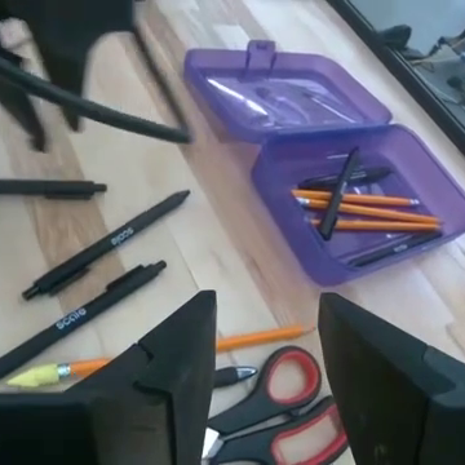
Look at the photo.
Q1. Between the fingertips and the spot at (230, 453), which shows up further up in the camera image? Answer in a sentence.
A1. In the camera image, the fingertips appear further up.

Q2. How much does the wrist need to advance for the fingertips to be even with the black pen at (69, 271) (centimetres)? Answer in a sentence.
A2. Depth-wise, along the approach, the black pen at (69, 271) lies in front of the fingers by 14.1 cm.

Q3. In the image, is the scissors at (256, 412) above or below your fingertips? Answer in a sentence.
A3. In the image, the scissors at (256, 412) is below the fingertips.

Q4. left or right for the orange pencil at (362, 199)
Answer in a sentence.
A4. Compared with the jaws, the orange pencil at (362, 199) is off to the right.

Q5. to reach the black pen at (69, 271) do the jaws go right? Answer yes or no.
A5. no

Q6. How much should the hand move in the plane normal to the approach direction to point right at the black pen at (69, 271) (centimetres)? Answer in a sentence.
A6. The sideways and vertical offset from the gripper's axis to the black pen at (69, 271) is 11.2 cm left and 5.7 cm down.

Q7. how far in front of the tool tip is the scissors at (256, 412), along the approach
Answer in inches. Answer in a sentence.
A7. The approach-axis offset between the TCP and the scissors at (256, 412) is 4.1 in.

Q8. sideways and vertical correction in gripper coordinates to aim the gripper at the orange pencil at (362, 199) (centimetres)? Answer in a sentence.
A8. To center the orange pencil at (362, 199) on the tool axis, the gripper moves 11.6 cm right and 5.5 cm down.

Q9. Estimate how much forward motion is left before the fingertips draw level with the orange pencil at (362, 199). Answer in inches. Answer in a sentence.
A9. The fingertips would come level with the orange pencil at (362, 199) after a forward move of 11.8 in.

